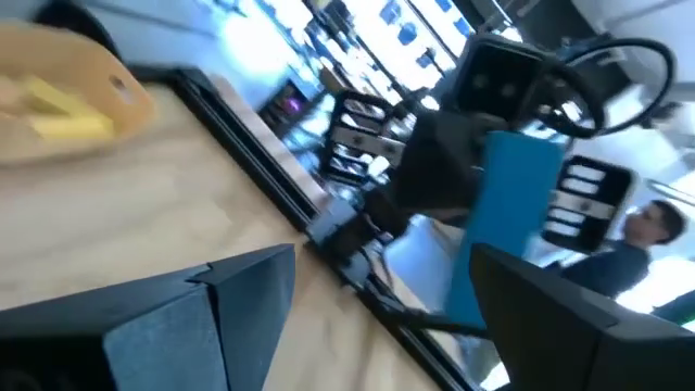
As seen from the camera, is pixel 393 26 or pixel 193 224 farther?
pixel 393 26

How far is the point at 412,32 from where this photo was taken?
3865 mm

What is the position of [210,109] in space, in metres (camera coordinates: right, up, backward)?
(-0.217, 0.138, -0.539)

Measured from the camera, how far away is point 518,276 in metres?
0.080

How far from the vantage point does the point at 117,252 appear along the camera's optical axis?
0.299m

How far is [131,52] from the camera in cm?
203.0

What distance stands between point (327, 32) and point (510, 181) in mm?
4254

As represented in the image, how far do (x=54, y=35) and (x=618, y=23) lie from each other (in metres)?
4.823

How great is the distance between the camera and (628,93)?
156.67 inches

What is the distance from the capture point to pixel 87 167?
1.077 ft

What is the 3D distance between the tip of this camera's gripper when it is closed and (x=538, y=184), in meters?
0.072

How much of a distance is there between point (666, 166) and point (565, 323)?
510.3cm

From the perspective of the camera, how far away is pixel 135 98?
369 millimetres

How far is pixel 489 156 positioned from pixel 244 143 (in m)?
0.500

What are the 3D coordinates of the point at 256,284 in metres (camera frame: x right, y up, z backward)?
(-0.022, -0.020, -0.081)

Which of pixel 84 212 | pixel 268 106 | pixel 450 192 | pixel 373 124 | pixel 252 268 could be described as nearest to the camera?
pixel 252 268

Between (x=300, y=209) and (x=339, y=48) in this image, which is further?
(x=339, y=48)

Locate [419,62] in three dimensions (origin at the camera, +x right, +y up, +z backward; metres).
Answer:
(0.764, 1.523, -3.907)

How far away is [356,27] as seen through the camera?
3.903 meters

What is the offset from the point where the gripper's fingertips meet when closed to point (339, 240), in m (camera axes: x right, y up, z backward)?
(-0.028, -0.045, -0.442)

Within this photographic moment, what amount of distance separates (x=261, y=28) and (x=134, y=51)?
2.332 meters

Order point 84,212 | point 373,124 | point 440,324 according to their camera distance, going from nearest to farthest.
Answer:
point 373,124
point 84,212
point 440,324

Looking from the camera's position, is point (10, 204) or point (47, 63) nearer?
point (10, 204)

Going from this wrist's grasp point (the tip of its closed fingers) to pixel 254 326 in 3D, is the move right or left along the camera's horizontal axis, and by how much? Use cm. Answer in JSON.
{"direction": "left", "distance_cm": 3.1}

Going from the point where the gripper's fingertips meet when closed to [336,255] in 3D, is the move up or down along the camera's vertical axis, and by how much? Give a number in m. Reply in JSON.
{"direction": "down", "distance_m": 0.069}

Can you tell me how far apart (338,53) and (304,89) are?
1.735 m

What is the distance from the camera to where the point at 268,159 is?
58.7 cm
